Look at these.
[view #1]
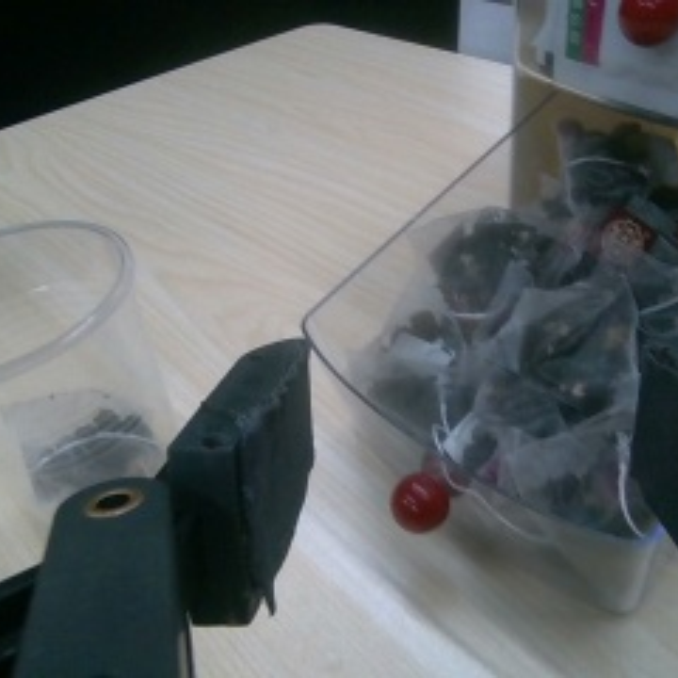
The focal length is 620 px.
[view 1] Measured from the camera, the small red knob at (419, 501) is 0.174 m away.
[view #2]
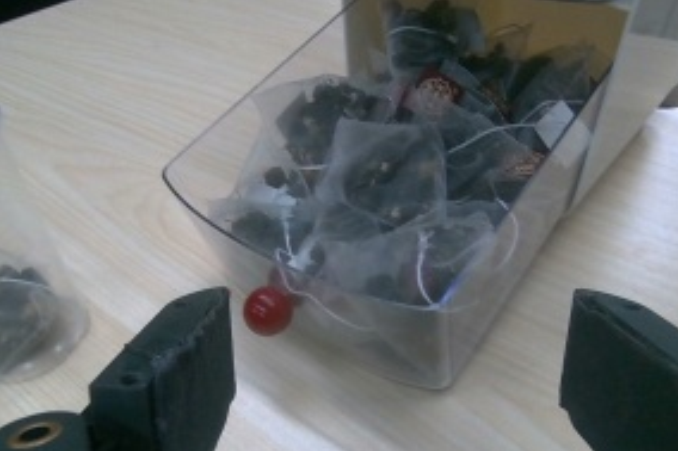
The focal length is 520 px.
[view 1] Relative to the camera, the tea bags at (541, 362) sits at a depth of 0.183 m.
